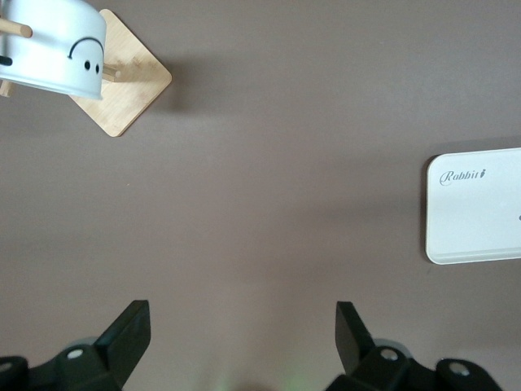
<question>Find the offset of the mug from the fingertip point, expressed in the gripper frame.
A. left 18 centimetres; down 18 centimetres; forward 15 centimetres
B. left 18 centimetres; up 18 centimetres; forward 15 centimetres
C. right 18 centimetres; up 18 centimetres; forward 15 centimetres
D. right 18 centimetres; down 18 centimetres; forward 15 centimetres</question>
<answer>B</answer>
